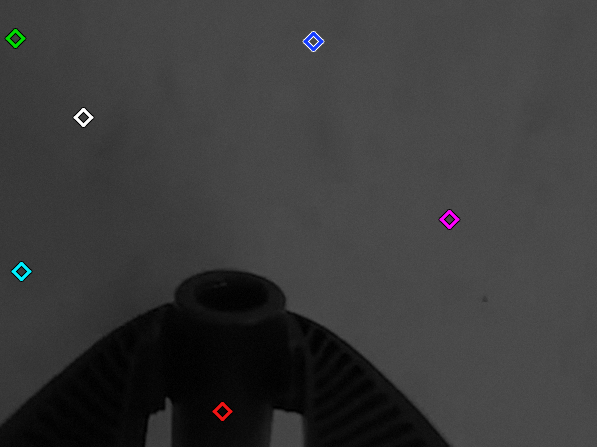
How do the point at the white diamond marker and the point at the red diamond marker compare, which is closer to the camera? point at the red diamond marker
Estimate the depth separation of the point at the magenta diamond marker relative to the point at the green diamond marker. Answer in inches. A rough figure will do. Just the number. 1
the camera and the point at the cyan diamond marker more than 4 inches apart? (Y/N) Y.
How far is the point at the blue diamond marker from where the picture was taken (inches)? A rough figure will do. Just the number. 6
